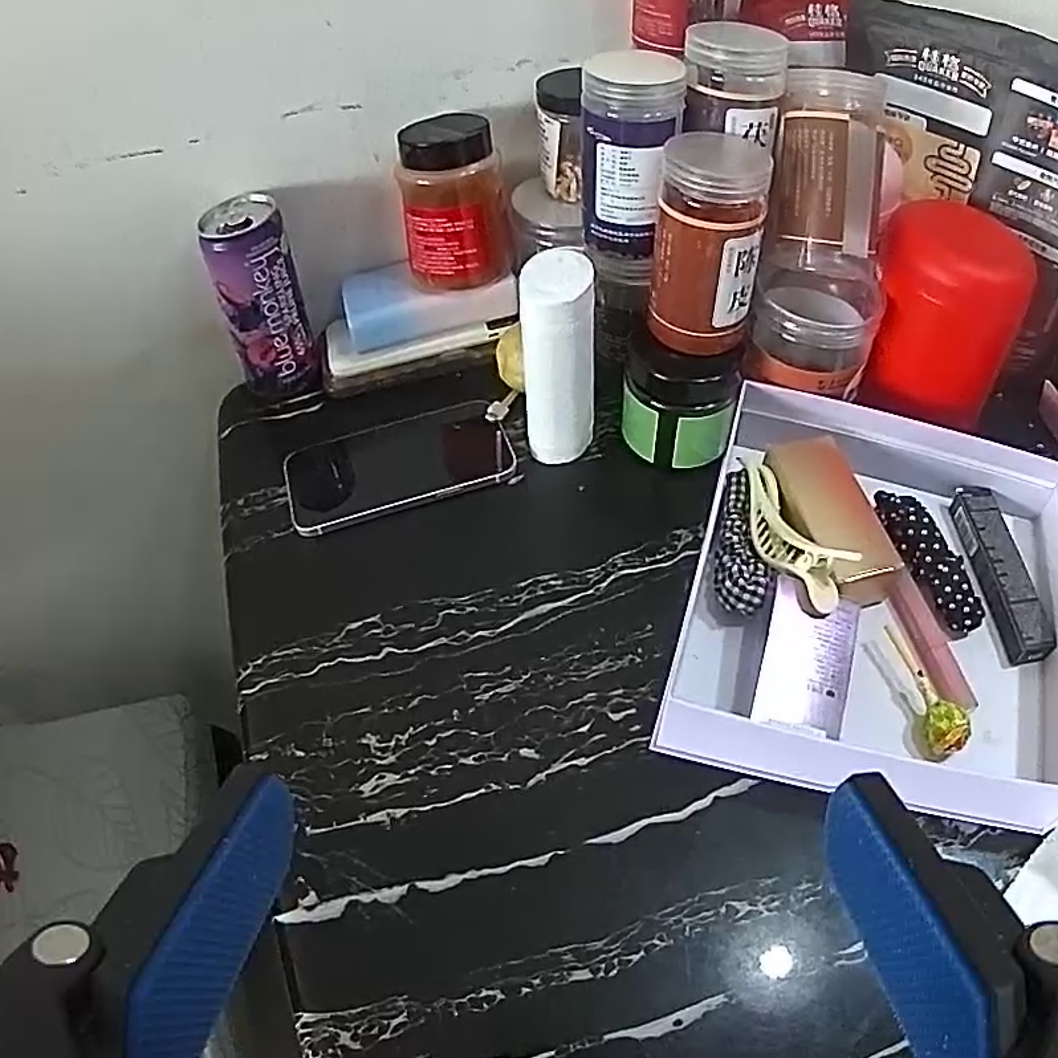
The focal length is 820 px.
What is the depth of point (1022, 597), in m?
0.42
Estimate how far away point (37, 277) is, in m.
0.46
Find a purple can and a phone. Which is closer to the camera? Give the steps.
Purple can: at (240, 236), depth ~ 44.7 cm
Phone: at (358, 476), depth ~ 50.6 cm
Depths: 44.7 < 50.6
Answer: purple can
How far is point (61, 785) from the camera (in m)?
0.67
